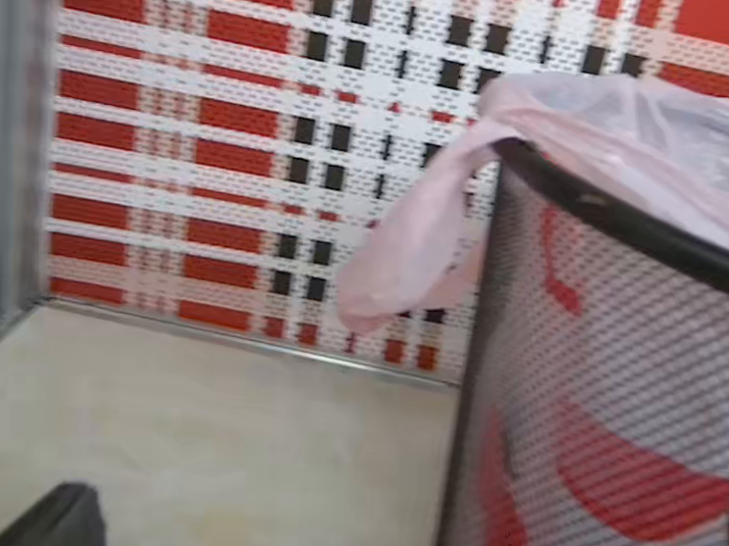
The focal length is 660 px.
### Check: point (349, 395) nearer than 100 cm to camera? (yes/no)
Yes

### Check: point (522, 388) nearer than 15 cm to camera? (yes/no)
No

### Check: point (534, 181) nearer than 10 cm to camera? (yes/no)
No

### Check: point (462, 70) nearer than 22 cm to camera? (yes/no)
No

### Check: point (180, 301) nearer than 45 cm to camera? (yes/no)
No

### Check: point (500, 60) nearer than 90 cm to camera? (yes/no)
Yes

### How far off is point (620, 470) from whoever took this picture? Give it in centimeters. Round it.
Its depth is about 20 cm.

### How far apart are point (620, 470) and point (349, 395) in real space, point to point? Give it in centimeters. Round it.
Looks like 36 cm.

